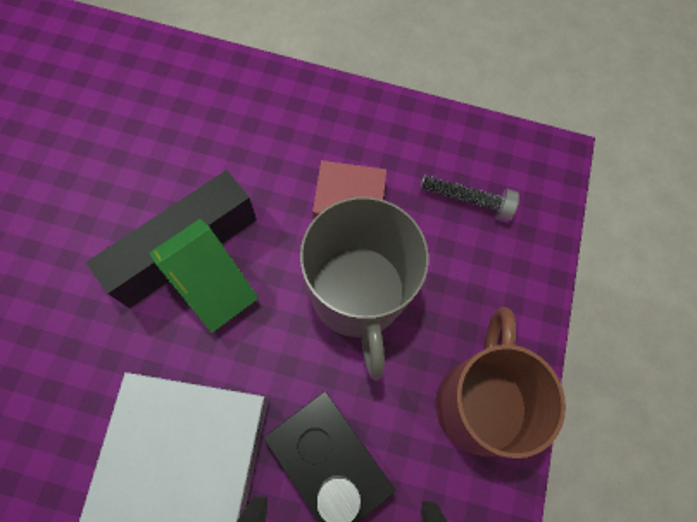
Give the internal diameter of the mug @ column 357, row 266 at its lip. 0.09 meters
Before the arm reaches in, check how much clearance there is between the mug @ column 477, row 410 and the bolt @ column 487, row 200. 0.09 meters
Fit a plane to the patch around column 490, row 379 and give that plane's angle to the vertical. 90 degrees
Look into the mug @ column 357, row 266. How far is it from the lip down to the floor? 0.09 meters
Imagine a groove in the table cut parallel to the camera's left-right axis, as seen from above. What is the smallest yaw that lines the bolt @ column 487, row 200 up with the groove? 17 degrees
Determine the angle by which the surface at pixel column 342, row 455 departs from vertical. 90 degrees
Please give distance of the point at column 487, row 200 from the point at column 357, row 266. 0.13 meters
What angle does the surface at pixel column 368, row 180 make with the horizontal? 0 degrees
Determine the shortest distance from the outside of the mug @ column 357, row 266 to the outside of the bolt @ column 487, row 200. 0.07 meters
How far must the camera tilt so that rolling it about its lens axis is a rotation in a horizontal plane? 19 degrees
